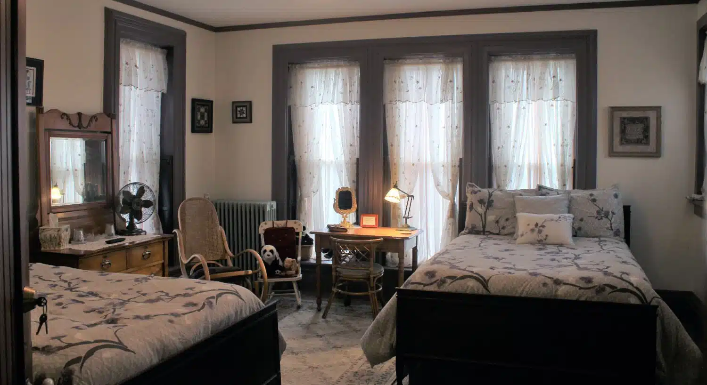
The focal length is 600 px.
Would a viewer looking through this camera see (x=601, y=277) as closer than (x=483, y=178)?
Yes

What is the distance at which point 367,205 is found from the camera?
223 inches

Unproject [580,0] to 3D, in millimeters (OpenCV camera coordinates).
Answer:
(1869, -1585, 4914)

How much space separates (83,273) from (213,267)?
2088 millimetres

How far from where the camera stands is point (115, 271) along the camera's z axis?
4.20 m

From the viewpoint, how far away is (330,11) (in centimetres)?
540

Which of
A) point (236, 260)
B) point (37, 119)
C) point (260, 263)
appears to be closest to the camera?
point (37, 119)

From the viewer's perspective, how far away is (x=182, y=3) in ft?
16.6

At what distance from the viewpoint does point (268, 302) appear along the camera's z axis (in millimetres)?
5219

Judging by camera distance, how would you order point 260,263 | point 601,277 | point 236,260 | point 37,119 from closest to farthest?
point 601,277
point 37,119
point 260,263
point 236,260

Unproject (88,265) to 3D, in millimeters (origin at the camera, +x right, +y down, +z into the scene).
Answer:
(-1763, 485, 3977)

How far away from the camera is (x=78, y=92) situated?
4.50 metres

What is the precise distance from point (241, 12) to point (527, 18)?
2.54 m

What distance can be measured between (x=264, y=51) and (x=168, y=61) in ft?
3.05

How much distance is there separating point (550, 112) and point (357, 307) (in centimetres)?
240

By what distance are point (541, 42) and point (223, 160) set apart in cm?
325

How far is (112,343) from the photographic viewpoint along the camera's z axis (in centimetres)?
205

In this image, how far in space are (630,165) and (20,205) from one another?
481 cm

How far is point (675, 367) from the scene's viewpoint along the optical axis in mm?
2994

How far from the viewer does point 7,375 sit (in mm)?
1112

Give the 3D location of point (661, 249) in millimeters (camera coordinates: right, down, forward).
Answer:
(2536, 471, 4906)

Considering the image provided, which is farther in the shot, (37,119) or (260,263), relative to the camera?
(260,263)
